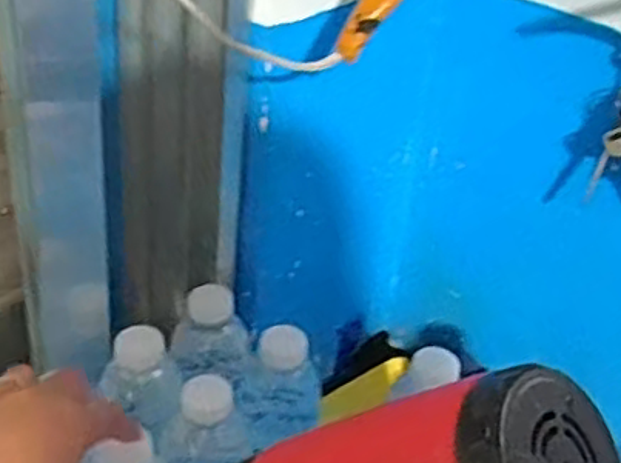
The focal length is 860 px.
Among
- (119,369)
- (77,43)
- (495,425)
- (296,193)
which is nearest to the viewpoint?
(495,425)

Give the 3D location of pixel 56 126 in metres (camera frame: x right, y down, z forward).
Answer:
(-0.142, -0.059, 0.480)

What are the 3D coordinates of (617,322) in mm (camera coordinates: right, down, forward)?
(243, 72, 689)

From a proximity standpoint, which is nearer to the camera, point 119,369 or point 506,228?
point 119,369

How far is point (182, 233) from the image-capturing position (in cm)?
66.1

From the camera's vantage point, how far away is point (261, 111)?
0.583 m

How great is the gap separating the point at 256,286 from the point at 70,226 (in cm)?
17.3

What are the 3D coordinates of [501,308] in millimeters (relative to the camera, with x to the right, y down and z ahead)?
(170, 68, 773)

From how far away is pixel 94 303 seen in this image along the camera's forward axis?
58.6cm

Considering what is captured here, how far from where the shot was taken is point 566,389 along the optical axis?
0.306 metres

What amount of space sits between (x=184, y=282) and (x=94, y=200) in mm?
172

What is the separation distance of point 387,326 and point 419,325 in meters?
0.040

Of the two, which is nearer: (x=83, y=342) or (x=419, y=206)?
(x=83, y=342)

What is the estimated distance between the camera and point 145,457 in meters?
0.505

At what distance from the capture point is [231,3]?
21.10 inches

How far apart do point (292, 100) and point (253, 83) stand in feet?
0.139

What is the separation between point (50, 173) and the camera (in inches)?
19.75

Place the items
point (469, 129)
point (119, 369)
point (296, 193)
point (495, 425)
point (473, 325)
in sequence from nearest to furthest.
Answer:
point (495, 425)
point (119, 369)
point (296, 193)
point (469, 129)
point (473, 325)

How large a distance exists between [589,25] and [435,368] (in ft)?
0.850

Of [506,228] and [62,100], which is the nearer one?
[62,100]

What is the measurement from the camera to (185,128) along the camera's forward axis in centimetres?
60.6

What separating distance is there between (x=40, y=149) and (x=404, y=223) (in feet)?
1.264

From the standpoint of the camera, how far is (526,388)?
0.293m
